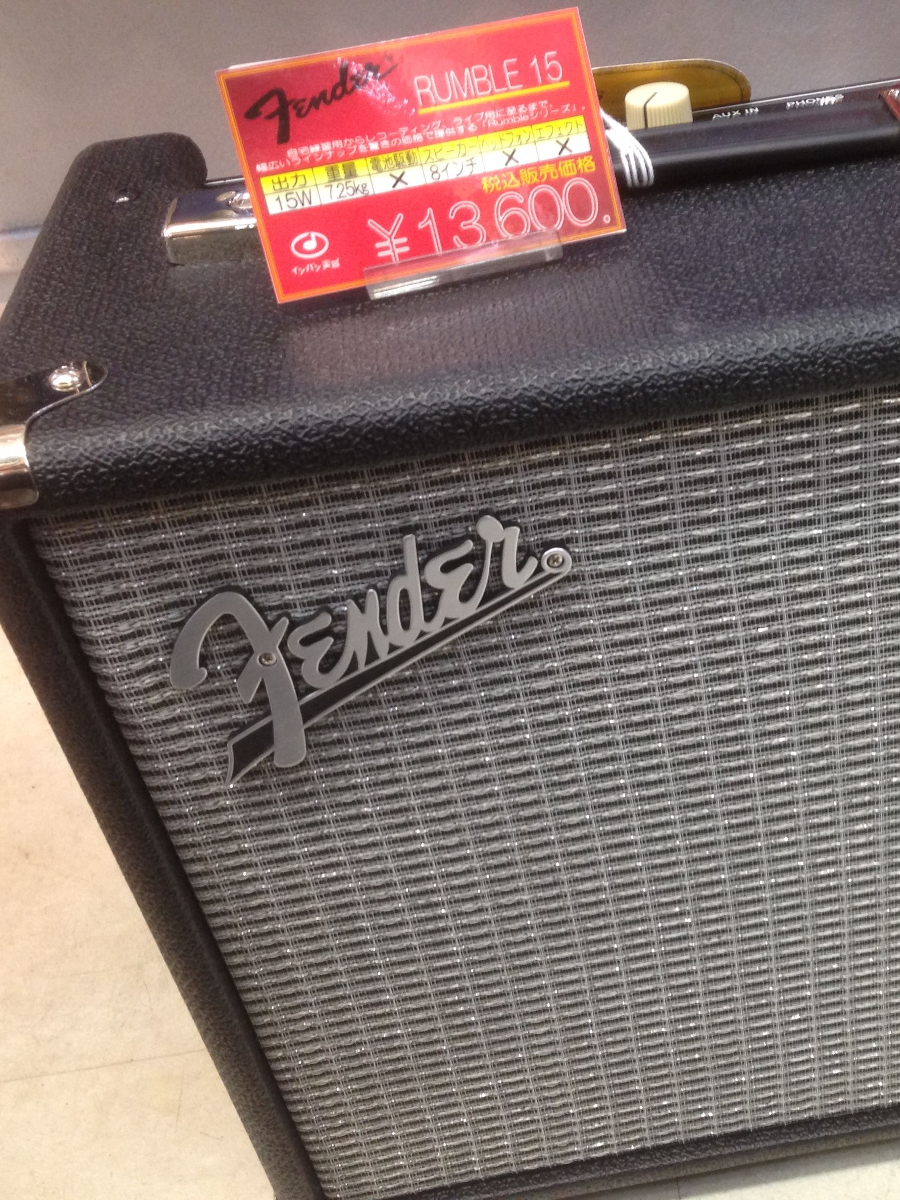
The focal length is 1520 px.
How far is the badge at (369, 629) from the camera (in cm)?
43.9
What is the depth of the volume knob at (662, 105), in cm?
52.8
